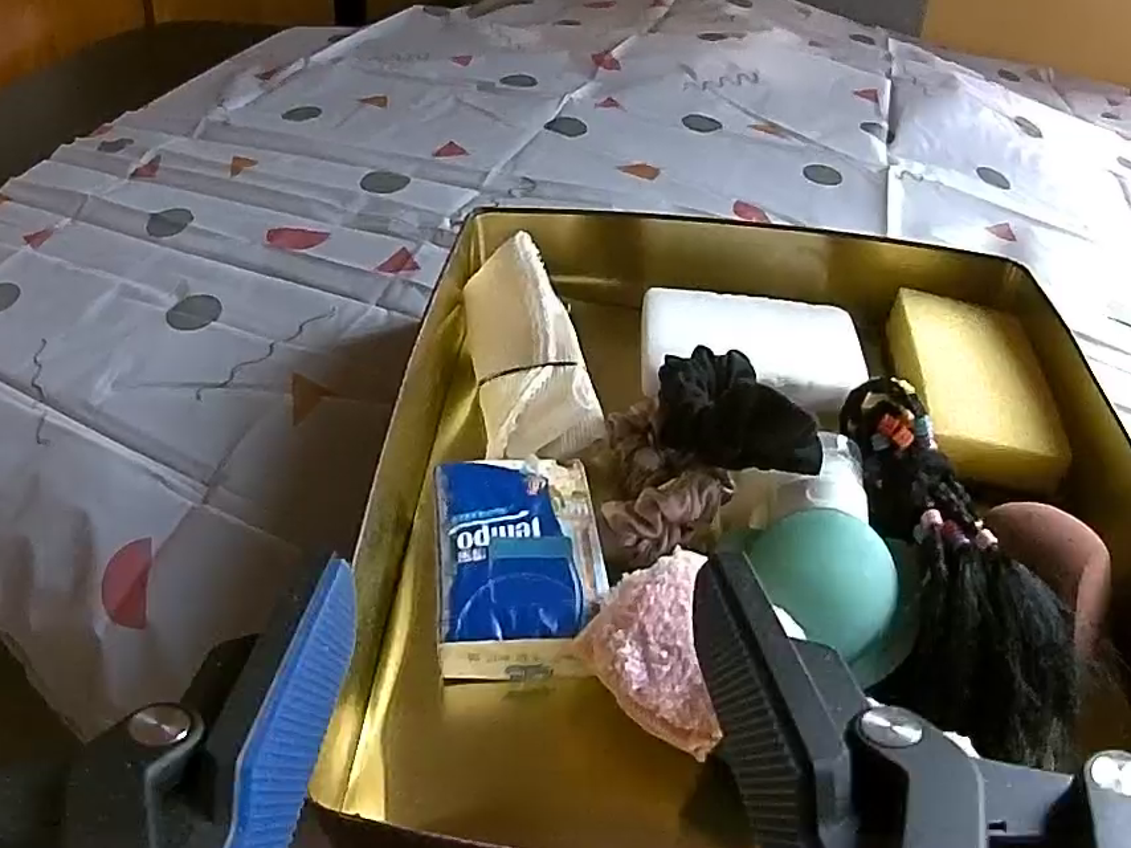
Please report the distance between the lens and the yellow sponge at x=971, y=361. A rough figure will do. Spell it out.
thirty-two centimetres

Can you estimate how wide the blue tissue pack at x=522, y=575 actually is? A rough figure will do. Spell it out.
five centimetres

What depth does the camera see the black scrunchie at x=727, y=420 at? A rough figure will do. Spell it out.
twenty-eight centimetres

